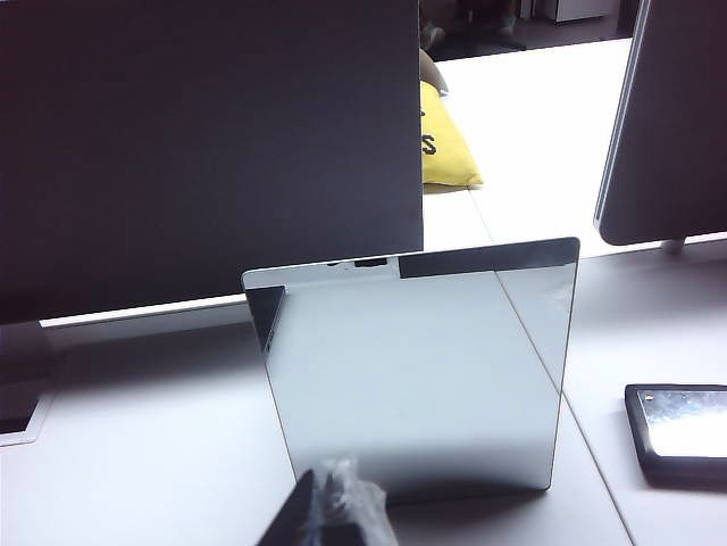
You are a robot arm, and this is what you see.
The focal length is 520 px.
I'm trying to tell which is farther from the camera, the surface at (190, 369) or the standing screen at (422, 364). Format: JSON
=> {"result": "surface at (190, 369)"}
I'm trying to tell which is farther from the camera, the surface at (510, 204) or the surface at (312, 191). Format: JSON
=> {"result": "surface at (510, 204)"}
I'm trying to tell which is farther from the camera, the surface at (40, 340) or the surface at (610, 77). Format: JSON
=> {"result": "surface at (610, 77)"}
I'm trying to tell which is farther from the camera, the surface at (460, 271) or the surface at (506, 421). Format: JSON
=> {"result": "surface at (506, 421)"}
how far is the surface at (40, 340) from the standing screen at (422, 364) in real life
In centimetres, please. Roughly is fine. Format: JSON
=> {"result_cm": 46}
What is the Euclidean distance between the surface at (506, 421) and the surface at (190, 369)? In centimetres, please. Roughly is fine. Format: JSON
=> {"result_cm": 34}
